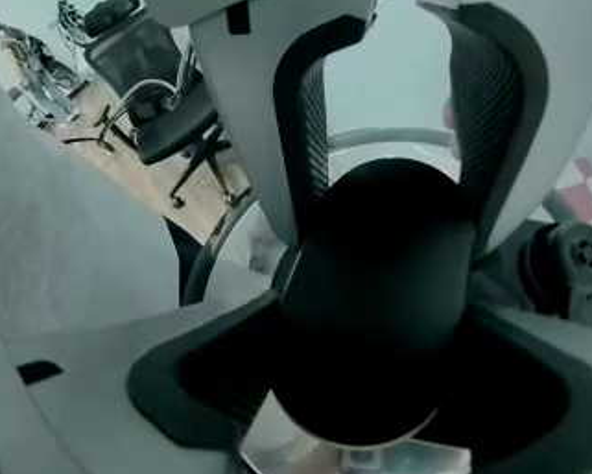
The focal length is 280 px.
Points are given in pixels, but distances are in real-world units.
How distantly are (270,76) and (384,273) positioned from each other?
2.76 inches

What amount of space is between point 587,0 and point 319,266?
4.52 inches

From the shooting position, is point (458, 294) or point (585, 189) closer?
point (458, 294)

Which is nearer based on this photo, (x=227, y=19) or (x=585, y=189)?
(x=227, y=19)

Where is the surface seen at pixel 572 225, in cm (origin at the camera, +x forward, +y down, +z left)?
(8.9, 0.3, -12.2)

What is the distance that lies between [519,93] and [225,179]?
5.625ft

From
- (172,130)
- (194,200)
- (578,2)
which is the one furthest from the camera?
(194,200)

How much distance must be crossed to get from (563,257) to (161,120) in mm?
1603

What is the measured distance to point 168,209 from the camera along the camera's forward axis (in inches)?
68.08

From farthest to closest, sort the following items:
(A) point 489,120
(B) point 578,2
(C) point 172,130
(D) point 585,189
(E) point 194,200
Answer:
(E) point 194,200, (C) point 172,130, (D) point 585,189, (A) point 489,120, (B) point 578,2

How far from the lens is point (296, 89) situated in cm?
8.1

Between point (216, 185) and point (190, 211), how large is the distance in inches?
8.33

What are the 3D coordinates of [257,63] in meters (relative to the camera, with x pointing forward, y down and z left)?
(0.073, -0.050, 0.014)

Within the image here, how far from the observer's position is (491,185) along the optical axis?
85 mm

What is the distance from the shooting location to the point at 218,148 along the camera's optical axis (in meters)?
1.647

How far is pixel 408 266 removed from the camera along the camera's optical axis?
0.278ft

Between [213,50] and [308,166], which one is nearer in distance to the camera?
[213,50]

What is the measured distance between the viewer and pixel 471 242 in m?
0.084

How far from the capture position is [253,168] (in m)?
0.103

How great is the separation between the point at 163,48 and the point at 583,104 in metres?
1.872

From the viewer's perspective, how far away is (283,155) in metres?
0.096

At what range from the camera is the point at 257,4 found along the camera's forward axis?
60 millimetres

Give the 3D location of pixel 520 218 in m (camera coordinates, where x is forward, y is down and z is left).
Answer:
(0.086, -0.003, -0.085)
